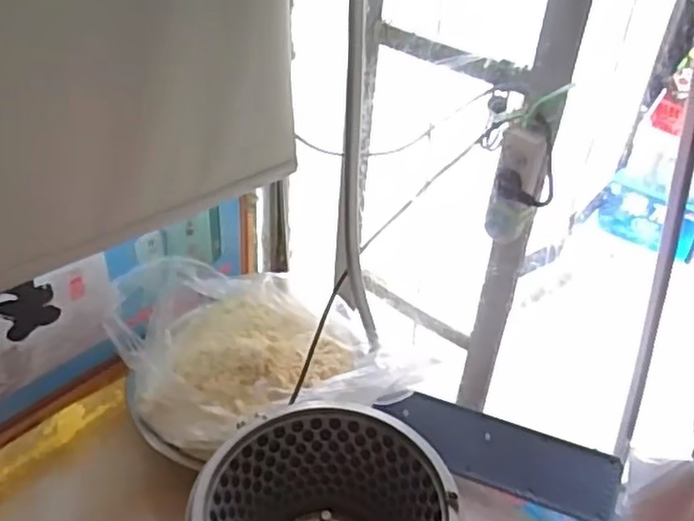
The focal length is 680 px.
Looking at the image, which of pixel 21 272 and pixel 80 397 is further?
pixel 80 397

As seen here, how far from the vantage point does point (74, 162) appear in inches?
36.06

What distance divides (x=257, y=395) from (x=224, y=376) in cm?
6.0

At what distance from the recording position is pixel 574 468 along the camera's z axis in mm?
1078

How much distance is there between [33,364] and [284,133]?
0.526 m

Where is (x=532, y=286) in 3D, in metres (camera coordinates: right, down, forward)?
(0.677, 0.095, 2.484)

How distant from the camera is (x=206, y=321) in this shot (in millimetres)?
1221

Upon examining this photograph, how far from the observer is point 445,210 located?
1597mm

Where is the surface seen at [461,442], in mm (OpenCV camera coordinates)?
(189, 300, 1122)

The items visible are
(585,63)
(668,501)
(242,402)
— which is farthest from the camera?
(585,63)

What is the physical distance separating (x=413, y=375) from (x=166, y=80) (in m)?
0.548

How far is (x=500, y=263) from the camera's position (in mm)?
980

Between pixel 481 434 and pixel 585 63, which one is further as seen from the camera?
pixel 585 63

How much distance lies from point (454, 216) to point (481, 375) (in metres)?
0.551

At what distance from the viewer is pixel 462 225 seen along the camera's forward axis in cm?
160.3

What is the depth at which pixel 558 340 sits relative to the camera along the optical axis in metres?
2.443

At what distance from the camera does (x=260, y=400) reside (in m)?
1.022

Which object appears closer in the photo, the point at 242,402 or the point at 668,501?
the point at 668,501

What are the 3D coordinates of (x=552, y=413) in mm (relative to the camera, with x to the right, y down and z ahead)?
(737, 546, 2441)

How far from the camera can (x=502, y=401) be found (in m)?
2.521

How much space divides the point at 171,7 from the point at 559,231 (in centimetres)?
179.0

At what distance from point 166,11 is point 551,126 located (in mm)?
518

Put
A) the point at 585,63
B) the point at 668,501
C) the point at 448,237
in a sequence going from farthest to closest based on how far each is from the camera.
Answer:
the point at 585,63, the point at 448,237, the point at 668,501
